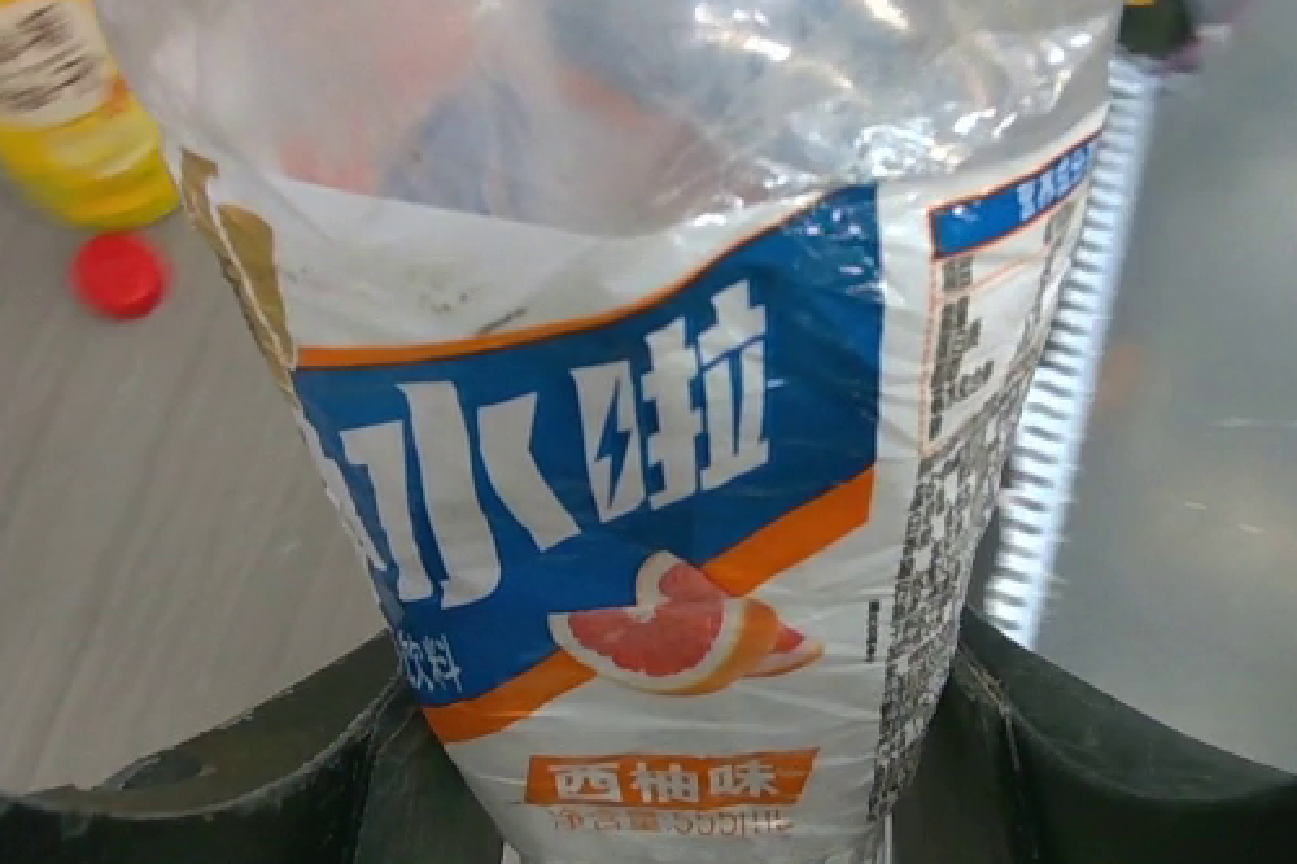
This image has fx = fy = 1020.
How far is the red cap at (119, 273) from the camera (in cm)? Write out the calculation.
Actual size ~ 3.2 cm
Endpoints: (119, 234), (119, 320)
Size in the image = 320 - 234 = 86 px
Distance from the camera = focal length * actual size / size in the image = 1020 * 3.2 / 86 = 38.0 cm
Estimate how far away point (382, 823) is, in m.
0.08
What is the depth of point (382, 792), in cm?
8.3
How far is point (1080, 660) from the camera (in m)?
0.45
